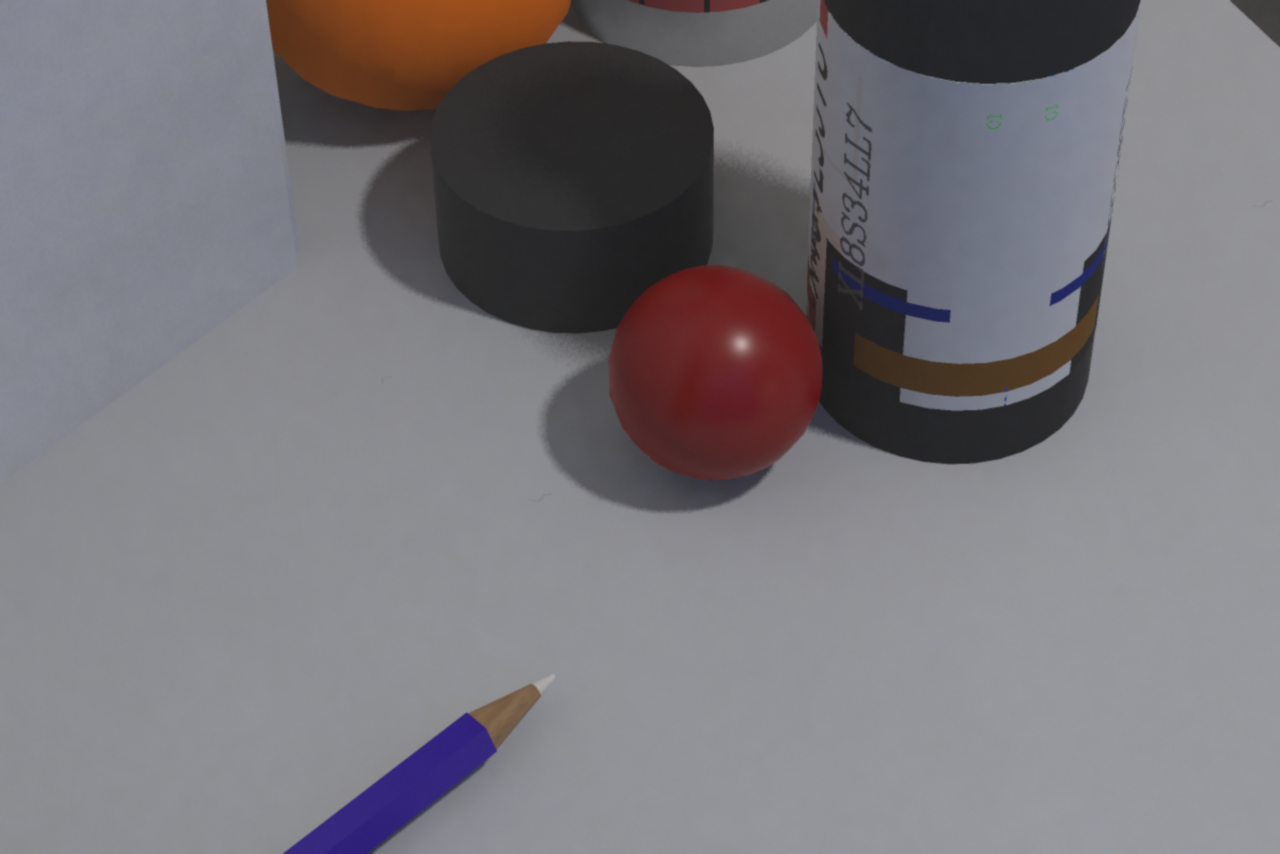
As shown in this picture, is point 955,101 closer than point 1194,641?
Yes

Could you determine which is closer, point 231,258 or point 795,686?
point 795,686

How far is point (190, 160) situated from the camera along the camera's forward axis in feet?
1.834

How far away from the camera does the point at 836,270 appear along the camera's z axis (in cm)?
54.4

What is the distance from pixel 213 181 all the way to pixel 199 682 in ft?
0.326

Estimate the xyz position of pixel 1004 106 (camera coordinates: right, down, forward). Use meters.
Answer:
(0.061, -0.054, 0.498)

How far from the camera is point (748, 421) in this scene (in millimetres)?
536

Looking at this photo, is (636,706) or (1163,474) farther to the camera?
(1163,474)

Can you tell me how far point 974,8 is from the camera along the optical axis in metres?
0.483

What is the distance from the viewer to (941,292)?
1.740 feet

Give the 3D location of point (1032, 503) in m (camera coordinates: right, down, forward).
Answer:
(0.073, 0.014, 0.556)

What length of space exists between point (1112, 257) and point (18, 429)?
21.9cm

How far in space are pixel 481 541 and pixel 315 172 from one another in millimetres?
109

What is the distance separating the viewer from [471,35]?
59.7 centimetres

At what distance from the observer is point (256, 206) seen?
0.582m

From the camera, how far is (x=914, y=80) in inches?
19.59

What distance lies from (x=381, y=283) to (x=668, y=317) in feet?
0.276
